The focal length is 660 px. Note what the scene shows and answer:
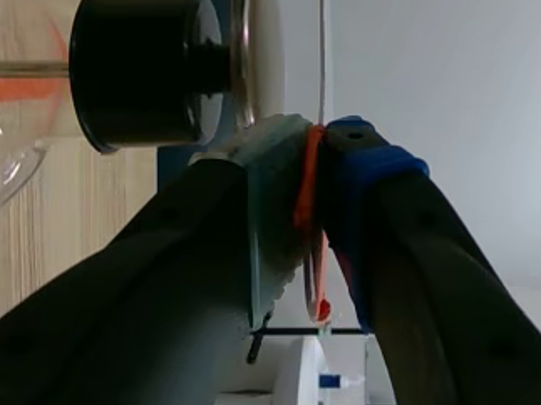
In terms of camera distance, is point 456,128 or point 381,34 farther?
point 456,128

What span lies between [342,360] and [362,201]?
2.644m

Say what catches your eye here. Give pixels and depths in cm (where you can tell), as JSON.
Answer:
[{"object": "disc", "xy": [324, 7]}, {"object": "cap", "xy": [250, 51], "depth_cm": 14.7}]

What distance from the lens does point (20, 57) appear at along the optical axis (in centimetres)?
14.7

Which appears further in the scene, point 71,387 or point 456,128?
point 456,128

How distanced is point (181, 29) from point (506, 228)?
2132 mm

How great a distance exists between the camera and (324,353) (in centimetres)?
267.7

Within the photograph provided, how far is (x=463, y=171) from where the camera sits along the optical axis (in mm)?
1840

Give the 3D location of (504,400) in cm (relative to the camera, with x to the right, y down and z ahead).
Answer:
(2.2, 1.8, 6.0)

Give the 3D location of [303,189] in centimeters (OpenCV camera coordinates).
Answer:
(0.6, -0.2, 12.2)

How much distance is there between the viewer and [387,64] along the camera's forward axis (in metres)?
1.472

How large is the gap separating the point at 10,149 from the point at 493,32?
4.356 feet

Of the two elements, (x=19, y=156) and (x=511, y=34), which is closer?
(x=19, y=156)

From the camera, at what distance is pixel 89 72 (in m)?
0.144

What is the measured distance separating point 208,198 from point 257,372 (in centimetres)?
266.7

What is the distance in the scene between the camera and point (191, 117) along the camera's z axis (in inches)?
5.91

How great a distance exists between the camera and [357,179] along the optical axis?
0.102 metres

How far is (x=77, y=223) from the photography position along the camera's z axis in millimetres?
445
